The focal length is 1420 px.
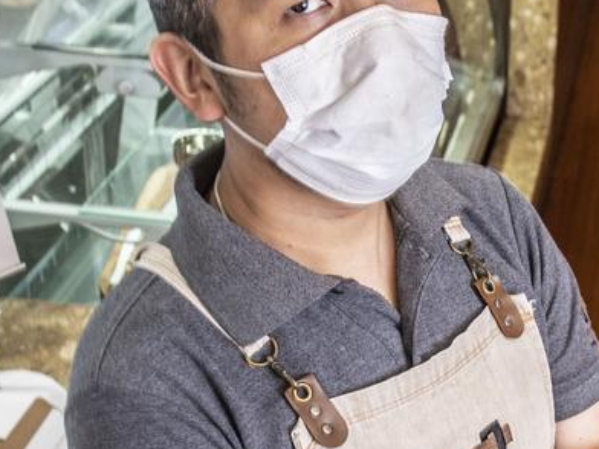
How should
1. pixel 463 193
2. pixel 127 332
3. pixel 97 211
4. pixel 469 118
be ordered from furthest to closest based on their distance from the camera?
pixel 469 118, pixel 97 211, pixel 463 193, pixel 127 332

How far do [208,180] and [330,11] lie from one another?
0.78ft

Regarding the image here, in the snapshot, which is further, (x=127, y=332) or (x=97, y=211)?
(x=97, y=211)

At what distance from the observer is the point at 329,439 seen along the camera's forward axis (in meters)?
1.17

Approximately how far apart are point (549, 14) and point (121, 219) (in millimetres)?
2056

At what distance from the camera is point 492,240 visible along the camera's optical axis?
135 cm

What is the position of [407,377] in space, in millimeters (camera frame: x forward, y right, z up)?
(1221, 93, -132)

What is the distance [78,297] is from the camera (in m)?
2.26

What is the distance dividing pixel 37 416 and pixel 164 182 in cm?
62

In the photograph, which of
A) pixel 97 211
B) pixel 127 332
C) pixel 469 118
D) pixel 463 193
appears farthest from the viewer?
pixel 469 118

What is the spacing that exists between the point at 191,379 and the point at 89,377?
0.08m

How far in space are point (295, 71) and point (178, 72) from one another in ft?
0.36

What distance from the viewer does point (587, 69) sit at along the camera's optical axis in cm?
571

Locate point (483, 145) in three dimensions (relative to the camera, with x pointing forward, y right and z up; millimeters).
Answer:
(3698, 482, 207)

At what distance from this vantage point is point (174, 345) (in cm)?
113

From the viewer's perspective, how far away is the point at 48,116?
246cm

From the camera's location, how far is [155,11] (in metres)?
1.23

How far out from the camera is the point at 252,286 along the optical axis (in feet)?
3.86

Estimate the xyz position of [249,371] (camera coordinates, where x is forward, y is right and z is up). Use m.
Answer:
(1.15, -0.04, -0.12)

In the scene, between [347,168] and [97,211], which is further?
[97,211]

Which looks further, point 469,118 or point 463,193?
point 469,118

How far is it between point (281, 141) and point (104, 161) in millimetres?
1334

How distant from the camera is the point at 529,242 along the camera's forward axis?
138cm
